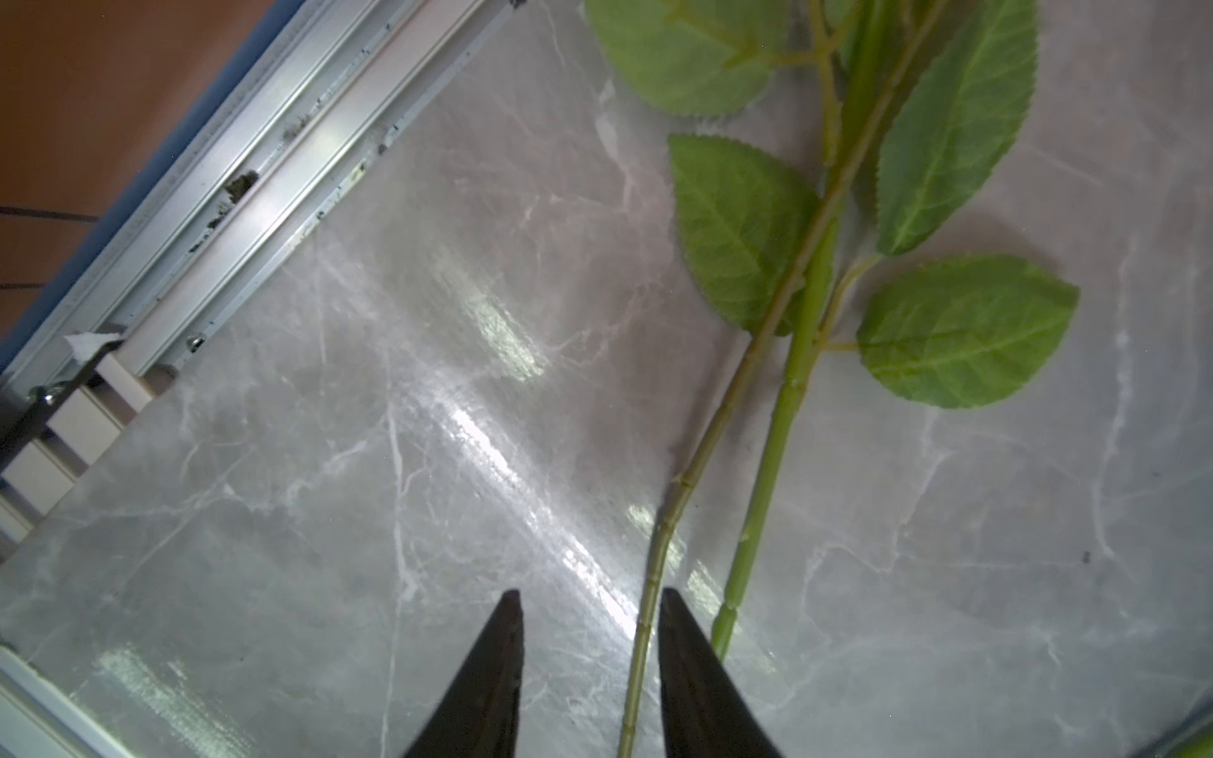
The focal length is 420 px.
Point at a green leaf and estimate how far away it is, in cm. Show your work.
Location: (966, 324)
Endpoints: (883, 289), (1040, 367)
Size in the image = sqrt((1040 - 883)^2 + (367 - 289)^2) = 175 px
Real size ≈ 3.9 cm
Distance from the camera = focal length * real size / size in the image = 420 * 3.9 / 175 = 9.4 cm
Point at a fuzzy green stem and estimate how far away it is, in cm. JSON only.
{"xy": [684, 482], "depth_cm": 12.1}
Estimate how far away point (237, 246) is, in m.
0.125
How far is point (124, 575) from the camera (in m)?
0.140
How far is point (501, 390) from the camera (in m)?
0.120
